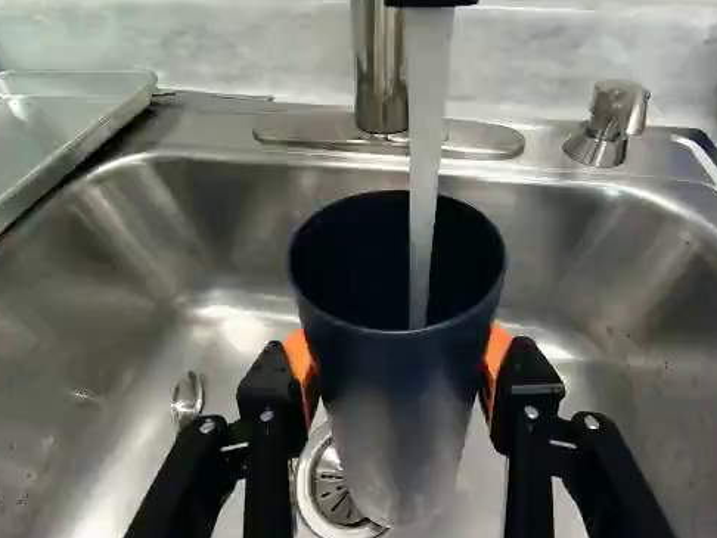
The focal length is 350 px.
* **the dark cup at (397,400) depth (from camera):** 11 cm.
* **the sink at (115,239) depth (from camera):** 36 cm.
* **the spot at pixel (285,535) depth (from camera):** 9 cm.
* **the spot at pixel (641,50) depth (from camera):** 29 cm.
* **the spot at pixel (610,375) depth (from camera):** 33 cm.
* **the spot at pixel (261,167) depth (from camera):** 33 cm.
